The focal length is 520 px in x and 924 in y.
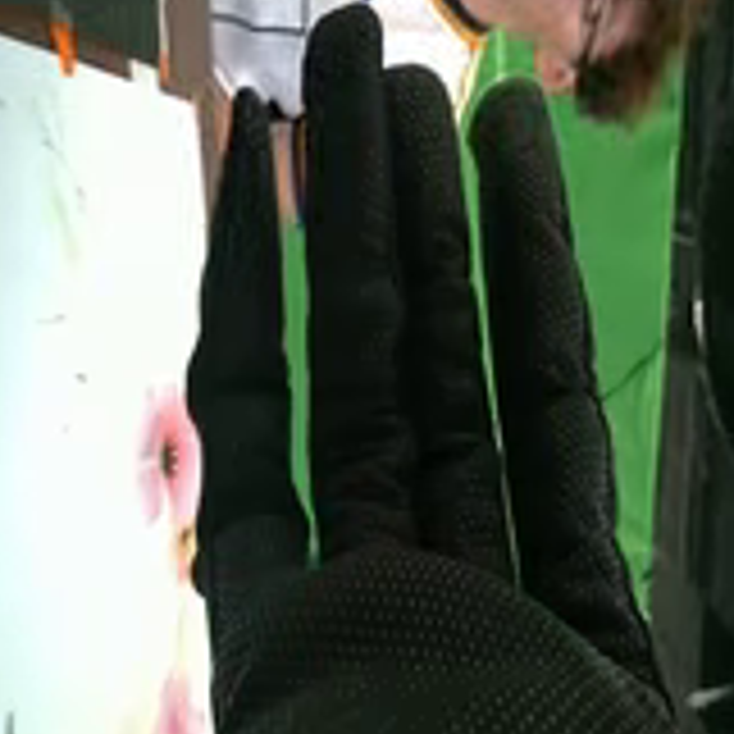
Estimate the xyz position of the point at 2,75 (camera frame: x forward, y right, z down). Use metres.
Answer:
(0.199, -0.135, -0.061)

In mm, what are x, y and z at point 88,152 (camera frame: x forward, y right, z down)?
(256, -133, -58)

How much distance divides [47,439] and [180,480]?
138 mm

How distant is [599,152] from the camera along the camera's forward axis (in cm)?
139.9

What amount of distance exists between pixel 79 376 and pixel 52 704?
0.079 meters

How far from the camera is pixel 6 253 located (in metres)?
0.199

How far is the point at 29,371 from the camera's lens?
0.687 ft

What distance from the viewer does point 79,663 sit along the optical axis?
237mm

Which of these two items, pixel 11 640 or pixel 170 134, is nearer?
pixel 11 640

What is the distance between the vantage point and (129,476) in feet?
0.947

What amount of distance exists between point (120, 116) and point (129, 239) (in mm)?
38

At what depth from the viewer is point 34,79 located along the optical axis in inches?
8.56

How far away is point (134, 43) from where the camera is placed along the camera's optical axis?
1.015 feet

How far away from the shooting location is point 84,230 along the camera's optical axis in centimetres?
24.9

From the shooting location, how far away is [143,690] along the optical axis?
0.966 ft

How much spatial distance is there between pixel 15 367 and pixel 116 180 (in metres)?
0.097

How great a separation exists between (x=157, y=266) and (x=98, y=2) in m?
0.093

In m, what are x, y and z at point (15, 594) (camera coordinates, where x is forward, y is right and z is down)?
(0.200, -0.130, 0.048)

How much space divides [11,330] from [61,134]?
0.061m
